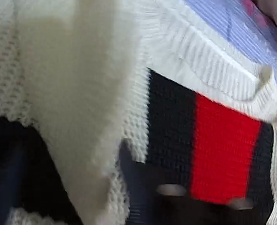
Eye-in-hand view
Along the viewing direction, how far away is the ribbed collar at column 207, row 48? Tell me briefly.
The camera is 23.3 cm from the ribbed collar at column 207, row 48.

How far away does the surface at column 68, row 42 sit from the point where this was shot? Tell me briefly.
Close to 13.0 cm.

Along the viewing direction, how far away is the surface at column 31, row 83? Tell me briefly.
Looks like 12.4 cm.

If I drew a straight line from the surface at column 259, row 69 to the surface at column 179, row 27, how long would it be? Tell me briefly.
15.7 cm

